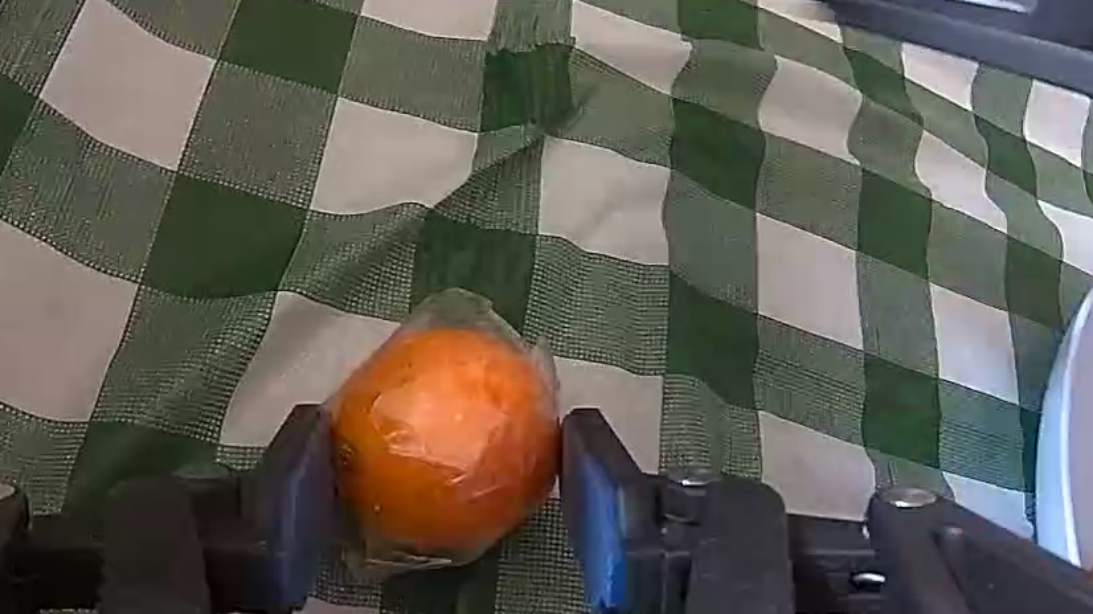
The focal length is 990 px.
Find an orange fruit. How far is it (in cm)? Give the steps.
Location: (445, 424)
Endpoints: (445, 327), (445, 557)
Size in the image = 557 - 327 = 230 px
Physical size ≈ 3.5 cm
Depth = focal length × physical size / size in the image = 990 × 3.5 / 230 = 15.1 cm
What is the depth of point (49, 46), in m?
0.192
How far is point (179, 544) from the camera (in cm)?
8.5
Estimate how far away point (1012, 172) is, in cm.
30.2
